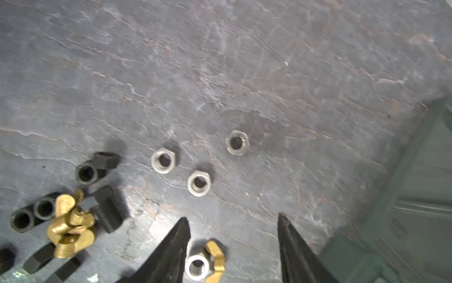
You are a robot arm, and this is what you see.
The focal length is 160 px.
- Depth reading at the silver nut at 163,156? [mm] Roughly is fine. Spell it out.
- one hundred seventy-three millimetres
- Please report the left/right offset of the silver nut at 163,156 from the gripper. [mm] Roughly is fine. Spell it out.
- seventy-six millimetres left
- How far forward, along the gripper's axis, is the hex nut at 237,142 from the tips of the jaws? [mm] Roughly is fine. Spell it out.
- ninety-six millimetres
- Sideways and up-down adjustment to point the claw at the hex nut at 237,142? [mm] Roughly is fine. Spell it out.
- four millimetres right; four millimetres up
